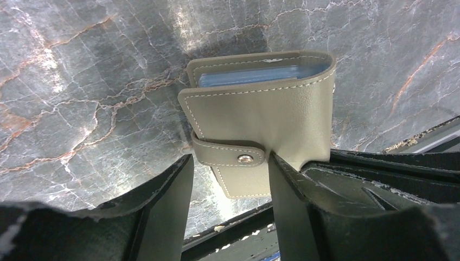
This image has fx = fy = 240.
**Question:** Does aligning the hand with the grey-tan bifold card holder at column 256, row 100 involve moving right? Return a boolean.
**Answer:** True

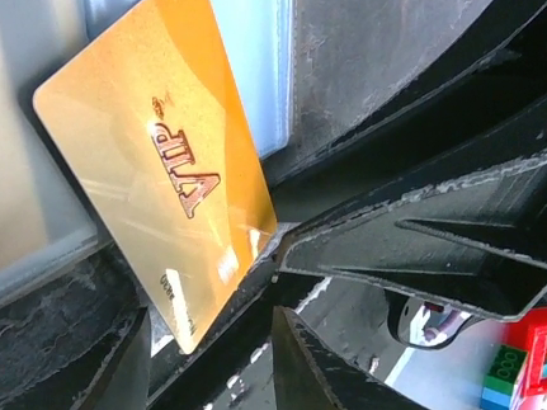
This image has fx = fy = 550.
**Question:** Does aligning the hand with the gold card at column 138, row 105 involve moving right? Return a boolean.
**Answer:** False

